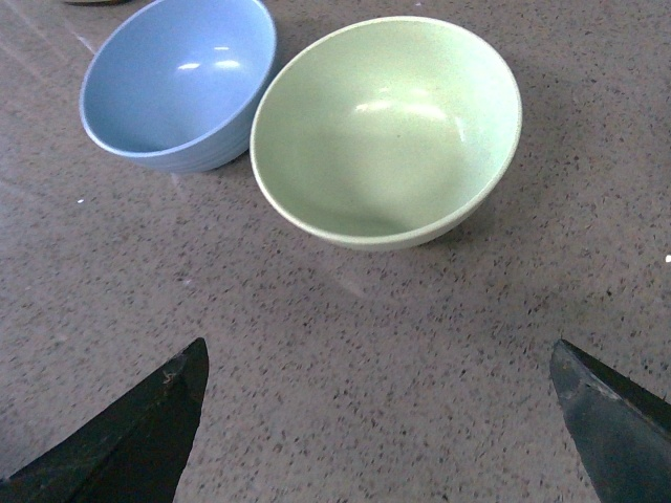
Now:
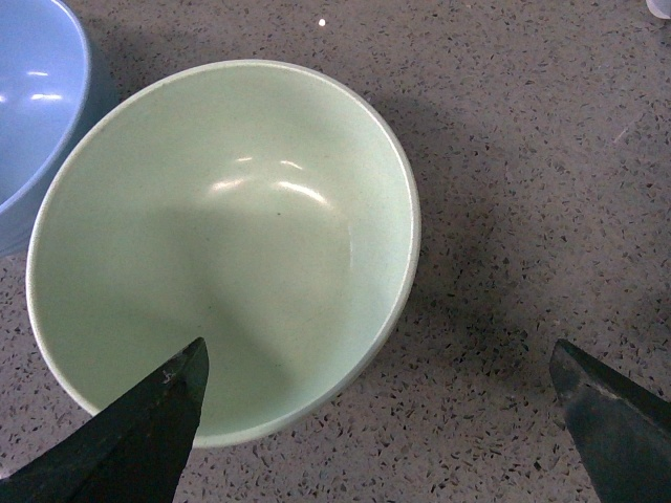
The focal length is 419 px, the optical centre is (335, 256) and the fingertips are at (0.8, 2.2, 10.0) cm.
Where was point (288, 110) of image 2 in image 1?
[416, 52]
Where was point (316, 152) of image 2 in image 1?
[436, 82]
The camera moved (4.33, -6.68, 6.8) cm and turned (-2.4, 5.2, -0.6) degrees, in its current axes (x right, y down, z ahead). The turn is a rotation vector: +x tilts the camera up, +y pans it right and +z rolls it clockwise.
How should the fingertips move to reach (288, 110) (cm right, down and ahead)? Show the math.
In image 1: (416, 52)
Lens distortion: small
Corrected for the turn = (416, 52) rotated by (2.4, -5.2, 0.6) degrees = (381, 33)
Shift in x = 381 − 288 = 93 px
Pixels from centre = 381 − 335 = 46 px
Depth = (focal length × move right − pixels from centre × move ahead) ÷ shift = (419 × 4.33 − 46 × 6.8) ÷ 93 = (1814.27 − 312.8) ÷ 93 = 1501.47 ÷ 93 = 16.1 cm
Right of the camera = (x − centre x) × depth ÷ focal length = (288 − 335) × 16.1 ÷ 419 = -1.8 cm
Down from the camera = (y − centre y) × depth ÷ focal length = (110 − 256) × 16.1 ÷ 419 = -5.6 cm
From the fingertips = (right, down, depth) − fingertips = (-1.8, -5.6, 16.1) − (0.8, 2.2, 10.0) = (-2.6, -7.8, 6.1) cm
If I closed now, would that point be between the fingertips? no
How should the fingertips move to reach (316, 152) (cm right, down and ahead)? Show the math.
In image 1: (436, 82)
Lens distortion: small
Corrected for the turn = (436, 82) rotated by (2.4, -5.2, 0.6) degrees = (400, 65)
Shift in y = 65 − 152 = -87 px
Pixels from centre = 65 − 256 = -191 px
Depth = (focal length × move down − pixels from centre × move ahead) ÷ shift = (419 × (-6.68) − (-191) × 6.8) ÷ (-87) = (-2798.92 − (-1298.8)) ÷ (-87) = -1500.12 ÷ (-87) = 17.2 cm
Right of the camera = (x − centre x) × depth ÷ focal length = (316 − 335) × 17.2 ÷ 419 = -0.8 cm
Down from the camera = (y − centre y) × depth ÷ focal length = (152 − 256) × 17.2 ÷ 419 = -4.3 cm
From the fingertips = (right, down, depth) − fingertips = (-0.8, -4.3, 17.2) − (0.8, 2.2, 10.0) = (-1.6, -6.5, 7.2) cm
If I closed now, would that point be between the fingertips? no
